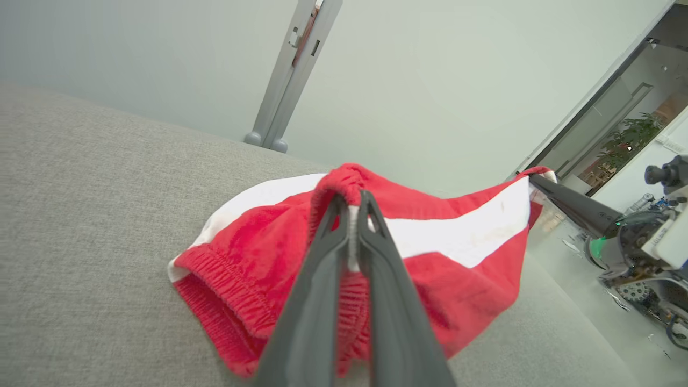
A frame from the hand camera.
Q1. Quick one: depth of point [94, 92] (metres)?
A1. Approx. 0.498 m.

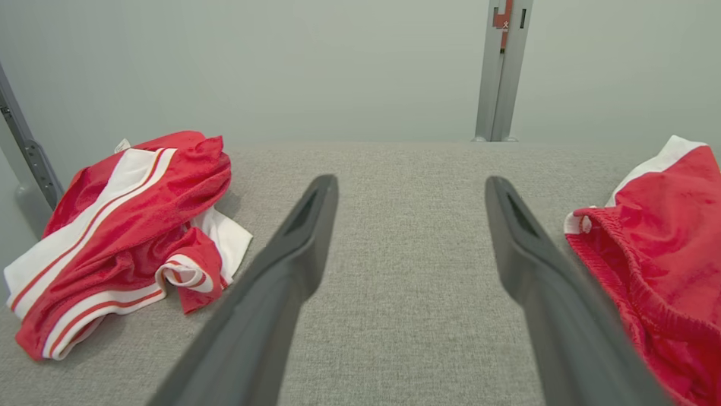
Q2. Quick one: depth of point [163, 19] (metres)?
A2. Approx. 0.690 m.

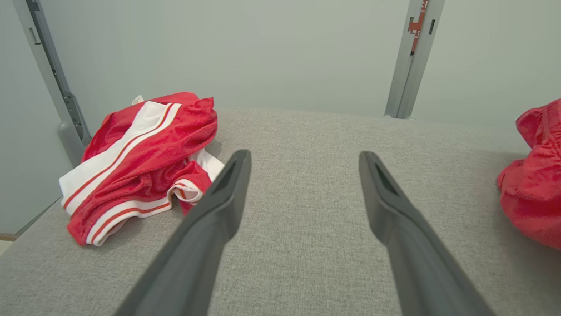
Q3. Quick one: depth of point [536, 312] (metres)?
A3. Approx. 0.186 m.

